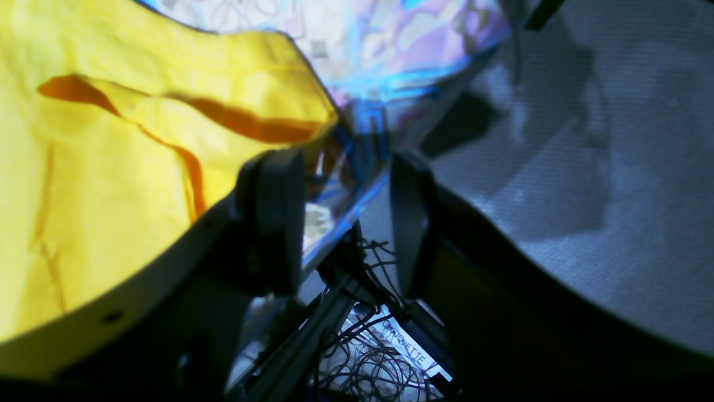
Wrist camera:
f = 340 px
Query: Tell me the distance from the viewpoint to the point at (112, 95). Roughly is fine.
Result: Approximately 17 cm.
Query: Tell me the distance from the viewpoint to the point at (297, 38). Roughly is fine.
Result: Approximately 14 cm.
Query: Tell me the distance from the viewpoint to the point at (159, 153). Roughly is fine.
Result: Approximately 16 cm.
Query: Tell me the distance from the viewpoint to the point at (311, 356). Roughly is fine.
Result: Approximately 59 cm.
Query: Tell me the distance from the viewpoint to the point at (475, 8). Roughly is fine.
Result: Approximately 12 cm.
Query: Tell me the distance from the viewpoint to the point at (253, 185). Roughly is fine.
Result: Approximately 9 cm.
